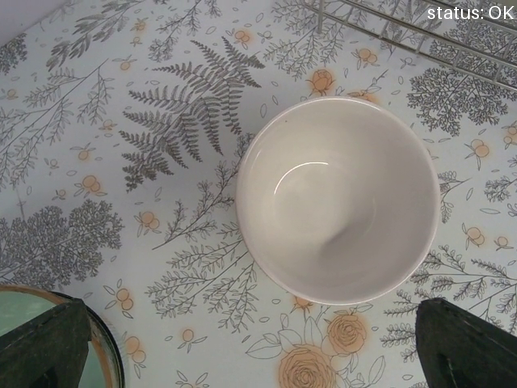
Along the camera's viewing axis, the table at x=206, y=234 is twenty-seven centimetres out.
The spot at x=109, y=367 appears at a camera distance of seventeen centimetres.
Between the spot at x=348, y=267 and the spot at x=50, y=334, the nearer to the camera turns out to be the spot at x=50, y=334.
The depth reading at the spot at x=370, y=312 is twenty-five centimetres.
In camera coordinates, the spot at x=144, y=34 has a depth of thirty-one centimetres.
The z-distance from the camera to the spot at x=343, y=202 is twenty-five centimetres.
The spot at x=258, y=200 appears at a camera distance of twenty-two centimetres.
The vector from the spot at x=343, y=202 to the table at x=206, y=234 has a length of ten centimetres.
